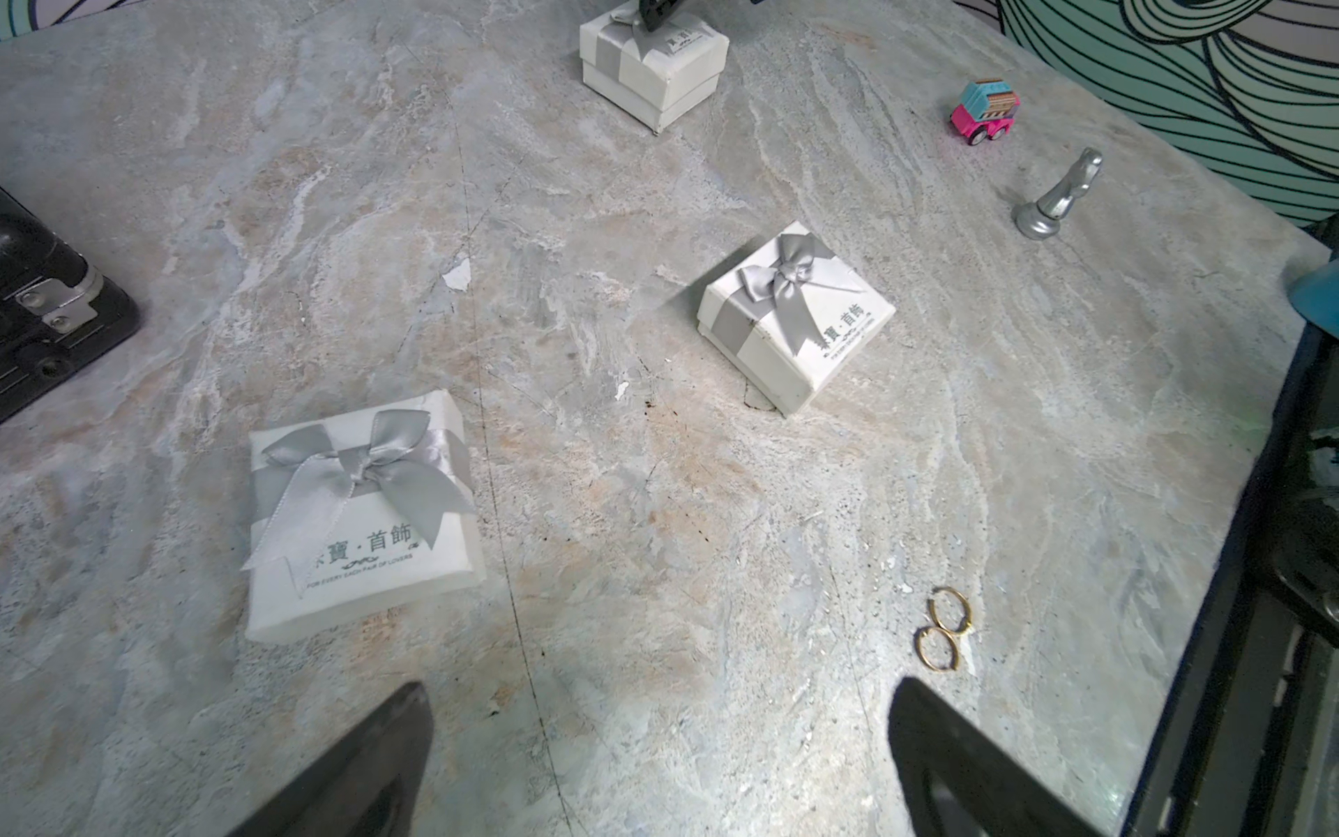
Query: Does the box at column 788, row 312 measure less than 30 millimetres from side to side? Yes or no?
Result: no
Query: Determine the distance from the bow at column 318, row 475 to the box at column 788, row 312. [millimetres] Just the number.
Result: 214
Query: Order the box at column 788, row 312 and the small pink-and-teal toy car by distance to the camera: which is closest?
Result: box
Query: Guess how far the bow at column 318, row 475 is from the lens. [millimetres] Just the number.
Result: 174
